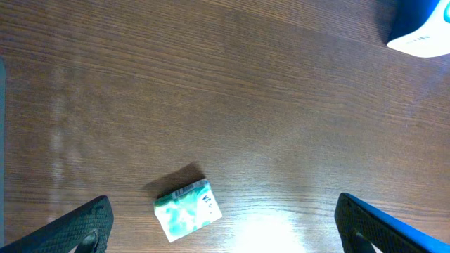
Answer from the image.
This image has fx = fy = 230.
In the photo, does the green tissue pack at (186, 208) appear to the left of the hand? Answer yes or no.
Yes
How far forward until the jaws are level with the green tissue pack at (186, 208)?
13.8 centimeters
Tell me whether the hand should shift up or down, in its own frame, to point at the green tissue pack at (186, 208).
Down
